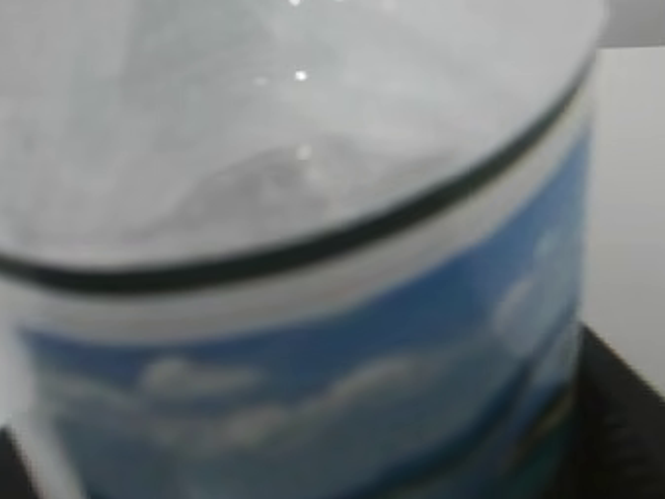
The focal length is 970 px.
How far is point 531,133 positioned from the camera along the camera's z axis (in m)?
0.271

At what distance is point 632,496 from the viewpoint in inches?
3.28

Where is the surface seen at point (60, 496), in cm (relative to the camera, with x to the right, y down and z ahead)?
(-2.3, 2.1, 8.5)

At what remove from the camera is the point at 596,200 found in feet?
0.803

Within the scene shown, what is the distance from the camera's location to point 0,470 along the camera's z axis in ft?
0.282

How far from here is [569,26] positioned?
0.288m

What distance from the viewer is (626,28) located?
296 mm

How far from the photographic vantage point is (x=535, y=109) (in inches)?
10.81

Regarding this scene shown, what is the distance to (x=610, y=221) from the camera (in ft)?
0.779

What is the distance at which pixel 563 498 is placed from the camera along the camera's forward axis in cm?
10.3
